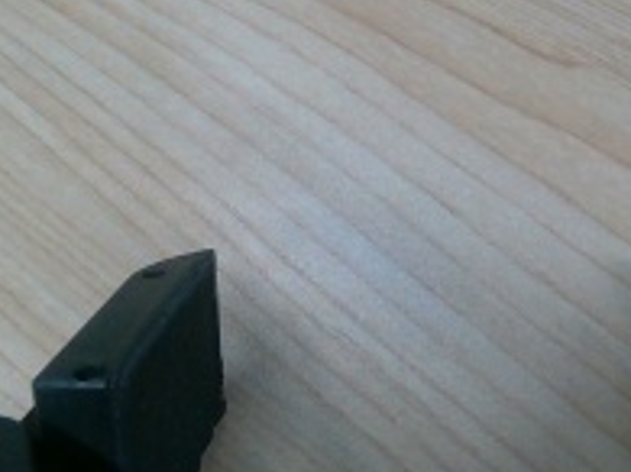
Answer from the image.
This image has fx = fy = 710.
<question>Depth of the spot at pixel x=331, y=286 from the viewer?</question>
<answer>115 mm</answer>
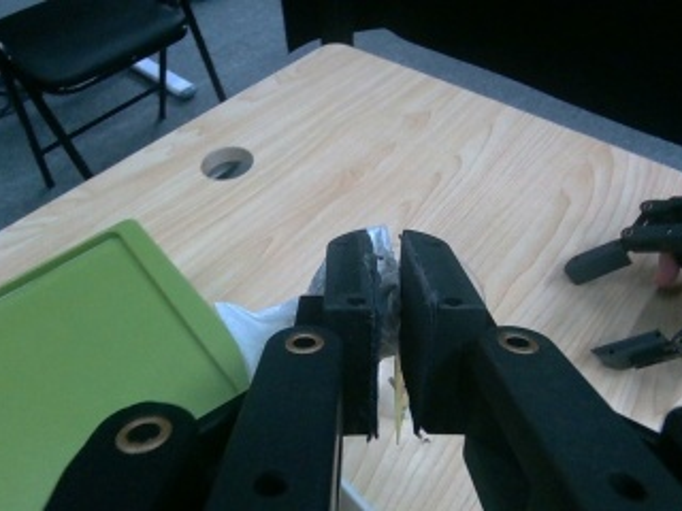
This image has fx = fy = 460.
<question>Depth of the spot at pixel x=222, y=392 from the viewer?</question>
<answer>160 mm</answer>
